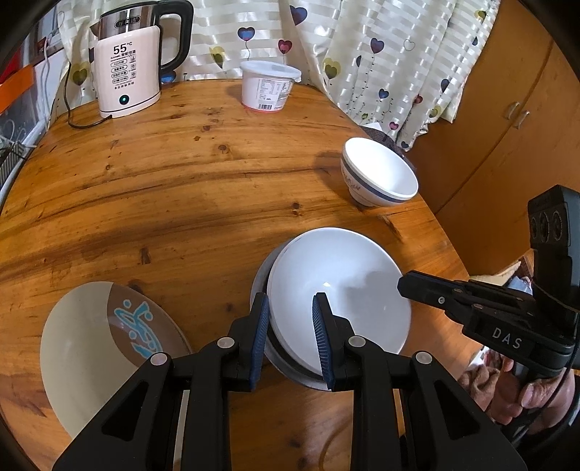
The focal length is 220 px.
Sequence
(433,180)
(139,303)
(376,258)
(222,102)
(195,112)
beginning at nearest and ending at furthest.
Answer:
(139,303) < (376,258) < (195,112) < (222,102) < (433,180)

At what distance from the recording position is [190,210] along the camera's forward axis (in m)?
0.220

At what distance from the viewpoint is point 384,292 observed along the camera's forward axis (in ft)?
0.546

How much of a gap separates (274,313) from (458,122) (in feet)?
3.434

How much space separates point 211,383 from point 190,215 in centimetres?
19.3

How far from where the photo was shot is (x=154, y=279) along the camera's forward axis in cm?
17.3

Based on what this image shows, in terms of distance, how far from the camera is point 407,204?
1.070ft

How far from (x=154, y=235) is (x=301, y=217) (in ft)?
0.529

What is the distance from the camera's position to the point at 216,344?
0.076m

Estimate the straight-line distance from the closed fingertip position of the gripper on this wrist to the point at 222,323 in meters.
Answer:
0.075

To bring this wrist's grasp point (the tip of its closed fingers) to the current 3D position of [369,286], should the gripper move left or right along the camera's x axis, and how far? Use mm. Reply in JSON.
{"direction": "right", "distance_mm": 68}

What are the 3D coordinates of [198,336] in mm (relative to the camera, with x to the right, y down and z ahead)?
(-73, 76, 160)

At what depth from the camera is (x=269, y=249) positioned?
0.220 metres

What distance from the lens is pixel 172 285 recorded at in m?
0.175

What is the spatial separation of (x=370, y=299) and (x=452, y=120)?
98.3 cm

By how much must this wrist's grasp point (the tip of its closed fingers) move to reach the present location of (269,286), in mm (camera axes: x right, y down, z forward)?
(-11, -8, 4)

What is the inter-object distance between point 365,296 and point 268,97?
370mm

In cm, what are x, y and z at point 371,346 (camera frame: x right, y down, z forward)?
(3.1, 3.9, 7.3)

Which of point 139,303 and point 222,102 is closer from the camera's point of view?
point 139,303

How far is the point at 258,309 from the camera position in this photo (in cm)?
10.3

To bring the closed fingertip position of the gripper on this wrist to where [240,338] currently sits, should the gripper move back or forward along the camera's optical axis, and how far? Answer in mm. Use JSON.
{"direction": "back", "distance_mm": 48}

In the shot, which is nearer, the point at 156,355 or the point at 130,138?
the point at 156,355

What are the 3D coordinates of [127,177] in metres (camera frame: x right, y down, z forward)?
(-0.204, -0.083, 0.221)

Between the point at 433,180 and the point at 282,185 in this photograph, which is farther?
the point at 433,180

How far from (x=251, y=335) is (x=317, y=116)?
0.463 m

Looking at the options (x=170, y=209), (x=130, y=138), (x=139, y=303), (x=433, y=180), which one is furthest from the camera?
(x=433, y=180)

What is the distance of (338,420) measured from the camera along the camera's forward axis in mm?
144
